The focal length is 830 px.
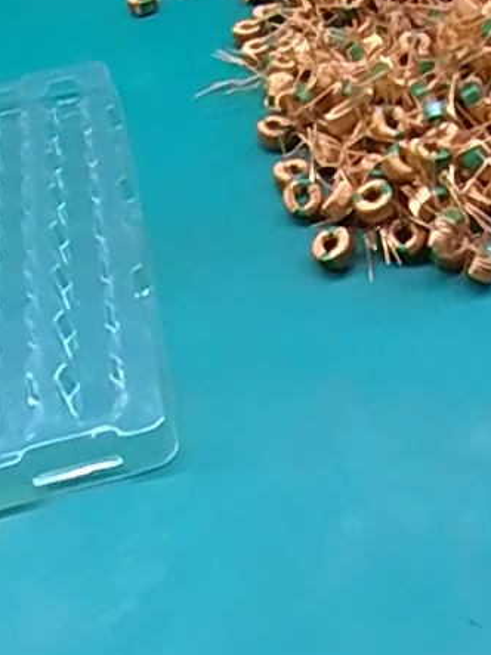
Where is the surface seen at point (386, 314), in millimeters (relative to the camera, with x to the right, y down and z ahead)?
(70, -7, 410)

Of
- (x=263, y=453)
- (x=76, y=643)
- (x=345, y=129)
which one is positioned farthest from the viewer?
(x=345, y=129)

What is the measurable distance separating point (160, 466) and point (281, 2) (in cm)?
35.6

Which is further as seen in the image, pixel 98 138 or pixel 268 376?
pixel 98 138

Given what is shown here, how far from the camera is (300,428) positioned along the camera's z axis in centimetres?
37.8

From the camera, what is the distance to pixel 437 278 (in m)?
0.417

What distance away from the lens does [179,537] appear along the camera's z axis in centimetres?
34.7

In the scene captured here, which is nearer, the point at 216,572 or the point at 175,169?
the point at 216,572

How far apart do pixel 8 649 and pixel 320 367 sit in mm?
170

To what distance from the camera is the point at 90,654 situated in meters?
0.322

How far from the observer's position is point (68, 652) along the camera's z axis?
322 mm

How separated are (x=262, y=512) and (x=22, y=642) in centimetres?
9.9

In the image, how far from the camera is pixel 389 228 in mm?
424

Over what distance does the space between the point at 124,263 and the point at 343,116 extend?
5.82 inches

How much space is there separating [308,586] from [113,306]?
0.156 meters

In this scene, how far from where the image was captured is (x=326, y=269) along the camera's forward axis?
42.7 cm

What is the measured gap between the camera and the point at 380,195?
0.418 m

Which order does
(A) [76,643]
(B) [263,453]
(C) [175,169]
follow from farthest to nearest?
(C) [175,169] → (B) [263,453] → (A) [76,643]

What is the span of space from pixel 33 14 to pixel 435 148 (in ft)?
3.480

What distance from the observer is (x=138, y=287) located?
41.0 centimetres

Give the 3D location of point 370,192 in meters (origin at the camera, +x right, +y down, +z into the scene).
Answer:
(0.065, -0.070, 0.422)

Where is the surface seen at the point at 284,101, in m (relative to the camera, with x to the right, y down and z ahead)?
(0.023, -0.131, 0.466)
